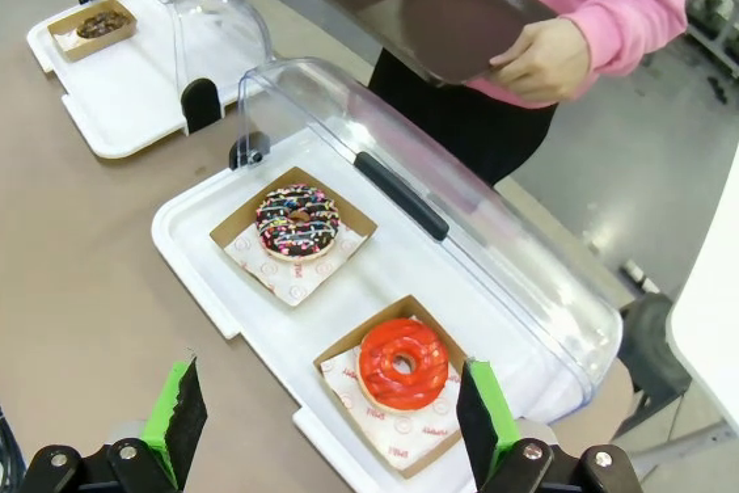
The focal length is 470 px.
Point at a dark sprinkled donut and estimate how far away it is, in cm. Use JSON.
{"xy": [298, 218], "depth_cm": 52.2}
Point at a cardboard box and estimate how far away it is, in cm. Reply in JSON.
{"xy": [76, 47], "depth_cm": 68.2}
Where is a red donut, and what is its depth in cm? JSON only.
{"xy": [400, 338], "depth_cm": 45.3}
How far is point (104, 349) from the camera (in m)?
0.459
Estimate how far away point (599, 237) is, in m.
1.778
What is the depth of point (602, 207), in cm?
186.7
